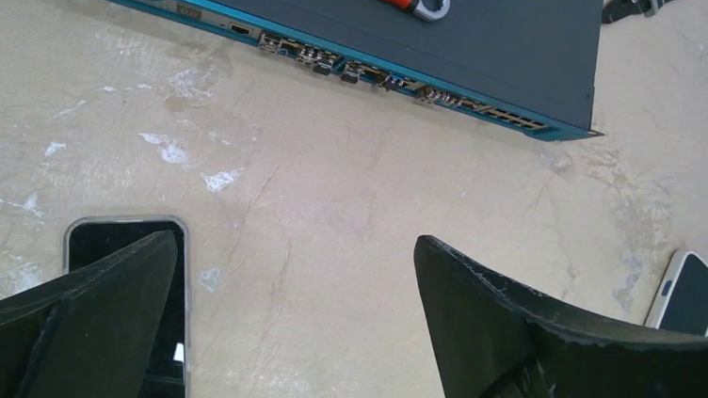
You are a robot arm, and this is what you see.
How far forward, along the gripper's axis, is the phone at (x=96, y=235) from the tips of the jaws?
6.2 centimeters
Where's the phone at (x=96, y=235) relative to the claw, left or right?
left
